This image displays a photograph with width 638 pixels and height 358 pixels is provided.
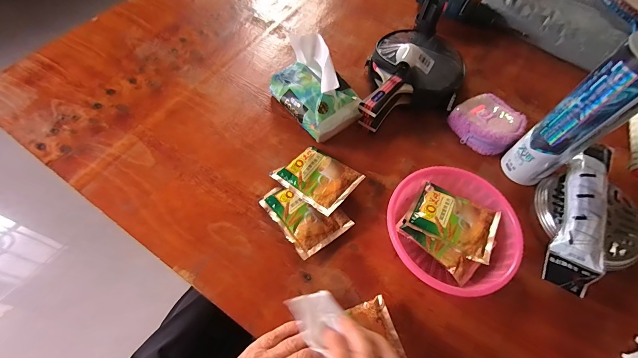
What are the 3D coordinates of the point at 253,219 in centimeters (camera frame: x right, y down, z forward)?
(-9.4, 5.8, 45.4)

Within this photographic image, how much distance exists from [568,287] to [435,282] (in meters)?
0.164

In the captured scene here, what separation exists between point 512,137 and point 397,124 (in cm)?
17.7

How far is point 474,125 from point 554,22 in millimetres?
334

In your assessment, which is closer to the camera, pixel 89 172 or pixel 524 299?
pixel 524 299

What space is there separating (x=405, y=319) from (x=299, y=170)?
24.7cm

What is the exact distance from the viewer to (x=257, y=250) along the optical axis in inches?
17.07

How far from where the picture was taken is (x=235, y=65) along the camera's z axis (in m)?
0.612

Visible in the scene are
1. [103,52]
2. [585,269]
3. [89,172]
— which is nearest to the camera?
[585,269]

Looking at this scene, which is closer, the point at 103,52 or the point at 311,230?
the point at 311,230

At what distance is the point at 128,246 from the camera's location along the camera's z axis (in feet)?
3.093

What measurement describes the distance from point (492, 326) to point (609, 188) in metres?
0.271

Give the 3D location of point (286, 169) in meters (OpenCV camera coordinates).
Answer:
(-0.048, -0.014, 0.475)

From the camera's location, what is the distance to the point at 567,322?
1.328 feet

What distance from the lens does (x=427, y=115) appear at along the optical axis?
551 millimetres

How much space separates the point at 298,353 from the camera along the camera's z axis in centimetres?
34.9

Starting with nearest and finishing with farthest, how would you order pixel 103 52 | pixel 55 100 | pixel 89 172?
pixel 89 172
pixel 55 100
pixel 103 52

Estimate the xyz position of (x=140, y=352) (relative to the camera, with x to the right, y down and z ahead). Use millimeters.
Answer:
(-268, 260, 472)

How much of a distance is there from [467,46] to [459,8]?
8.3 centimetres

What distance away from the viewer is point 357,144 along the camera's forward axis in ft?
1.713

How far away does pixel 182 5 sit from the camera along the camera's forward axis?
684mm

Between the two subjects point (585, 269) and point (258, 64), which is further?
point (258, 64)

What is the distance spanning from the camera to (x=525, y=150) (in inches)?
18.17
